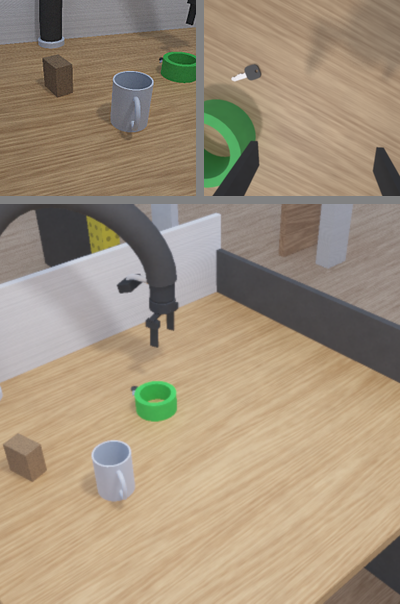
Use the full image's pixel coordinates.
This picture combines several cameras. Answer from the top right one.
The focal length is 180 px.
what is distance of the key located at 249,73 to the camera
24.2cm.
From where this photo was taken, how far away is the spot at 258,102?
25.5cm.
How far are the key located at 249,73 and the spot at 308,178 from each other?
17.5cm.
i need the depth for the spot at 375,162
12.9cm.
